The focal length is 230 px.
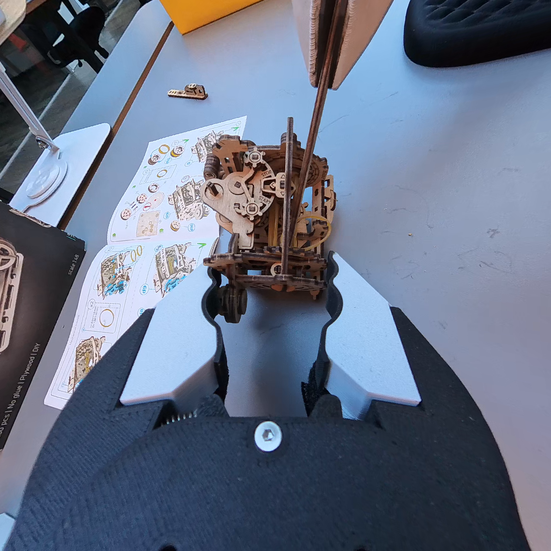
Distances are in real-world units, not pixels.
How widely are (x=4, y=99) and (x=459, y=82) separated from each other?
6.385 meters

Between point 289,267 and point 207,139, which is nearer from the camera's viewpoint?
point 289,267

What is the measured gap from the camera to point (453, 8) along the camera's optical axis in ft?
0.604

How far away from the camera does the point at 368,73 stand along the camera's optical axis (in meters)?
0.215

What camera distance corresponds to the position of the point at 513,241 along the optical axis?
12.9 cm

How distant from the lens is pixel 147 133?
1.029 ft

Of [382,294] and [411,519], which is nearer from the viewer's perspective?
[411,519]

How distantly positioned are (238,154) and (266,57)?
0.854 ft

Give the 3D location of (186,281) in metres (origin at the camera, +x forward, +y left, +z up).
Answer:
(0.106, 0.041, -0.003)

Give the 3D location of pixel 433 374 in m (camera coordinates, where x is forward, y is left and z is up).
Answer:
(0.066, -0.045, -0.028)

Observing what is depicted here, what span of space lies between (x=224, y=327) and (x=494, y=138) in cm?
22.4

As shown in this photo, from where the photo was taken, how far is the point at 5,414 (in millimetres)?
196

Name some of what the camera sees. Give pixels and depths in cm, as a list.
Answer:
- partly built wooden model [262,203]: 12.4 cm
- grey table [417,208]: 15.3 cm
- yellow box [203,12]: 36.5 cm
- black cushion [483,29]: 16.6 cm
- black product box [29,298]: 21.3 cm
- open instruction sheet [167,223]: 22.4 cm

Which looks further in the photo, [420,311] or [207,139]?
[207,139]

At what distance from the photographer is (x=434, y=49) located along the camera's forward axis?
0.184 meters

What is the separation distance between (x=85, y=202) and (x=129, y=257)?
0.509 ft

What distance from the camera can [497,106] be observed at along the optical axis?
161 millimetres

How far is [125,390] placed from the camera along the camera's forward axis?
0.063 metres
